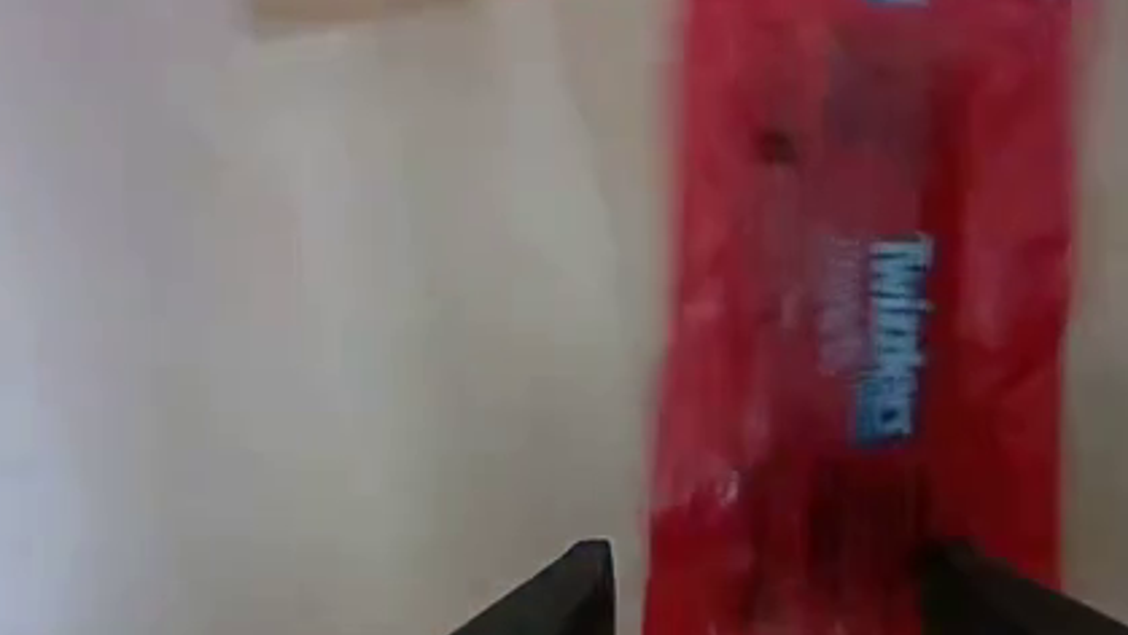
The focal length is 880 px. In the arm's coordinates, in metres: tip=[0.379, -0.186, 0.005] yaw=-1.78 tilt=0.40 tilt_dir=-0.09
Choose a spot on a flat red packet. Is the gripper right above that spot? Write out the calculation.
Flat red packet: at (868, 378)
Going straight down, the gripper lands at: (772, 577)
Error right in the picture ≈ 0.012 m
Error up in the picture ≈ 0.025 m
Picture right, in the arm's axes = (cos(yaw), sin(yaw)) = (cos(-1.78), sin(-1.78)) = (-0.208, -0.978)
Picture up, in the arm's axes = (-sin(yaw), cos(yaw)) = (0.978, -0.208)
Move = error right × picture right + error up × picture up = 0.012 × (-0.208, -0.978) + 0.025 × (0.978, -0.208) = (0.022, -0.017) m
New position = tip + move = (0.379, -0.186) + (0.022, -0.017) = (0.401, -0.203) m
Length of the move = √(0.022² + (-0.017)²) = 0.028 m
Lined up (within 0.02 m)? 0.028 ≥ 0.02, so no
